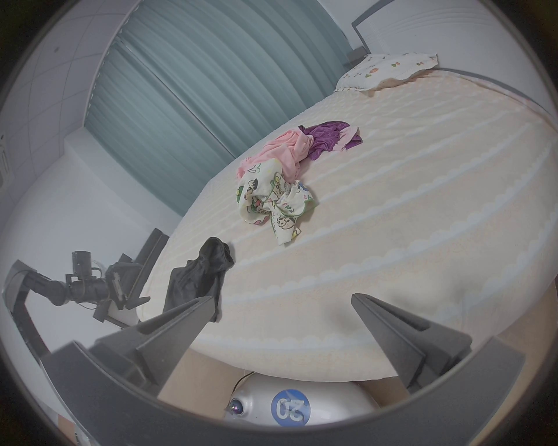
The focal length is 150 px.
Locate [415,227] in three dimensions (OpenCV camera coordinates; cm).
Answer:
(16.5, 0.5, 14.2)

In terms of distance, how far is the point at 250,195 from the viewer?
0.972 ft

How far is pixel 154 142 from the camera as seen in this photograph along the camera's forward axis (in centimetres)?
148.8

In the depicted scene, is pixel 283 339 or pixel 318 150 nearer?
pixel 283 339

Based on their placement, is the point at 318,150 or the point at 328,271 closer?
the point at 328,271

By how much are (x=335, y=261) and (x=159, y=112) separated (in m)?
2.263

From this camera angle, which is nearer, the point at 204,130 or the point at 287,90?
the point at 287,90

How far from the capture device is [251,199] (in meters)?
0.305

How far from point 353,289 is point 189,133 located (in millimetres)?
2069

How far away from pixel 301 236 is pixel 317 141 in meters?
0.301

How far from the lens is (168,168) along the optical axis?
5.854 feet

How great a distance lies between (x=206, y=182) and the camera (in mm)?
1961

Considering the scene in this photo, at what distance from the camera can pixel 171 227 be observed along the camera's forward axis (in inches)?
88.38

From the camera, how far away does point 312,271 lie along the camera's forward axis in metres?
0.199

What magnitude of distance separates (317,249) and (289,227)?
6.7cm

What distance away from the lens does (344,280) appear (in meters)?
0.164

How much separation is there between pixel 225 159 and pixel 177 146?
0.686 meters

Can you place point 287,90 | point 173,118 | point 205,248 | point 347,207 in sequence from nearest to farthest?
point 347,207 → point 205,248 → point 287,90 → point 173,118

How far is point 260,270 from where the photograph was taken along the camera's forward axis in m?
0.262

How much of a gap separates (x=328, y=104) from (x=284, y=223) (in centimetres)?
86.1

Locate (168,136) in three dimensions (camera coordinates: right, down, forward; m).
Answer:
(-1.366, -1.087, 1.454)

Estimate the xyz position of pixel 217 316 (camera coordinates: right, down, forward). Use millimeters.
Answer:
(-116, 177, 249)

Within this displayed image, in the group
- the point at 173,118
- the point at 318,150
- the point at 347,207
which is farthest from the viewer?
the point at 173,118
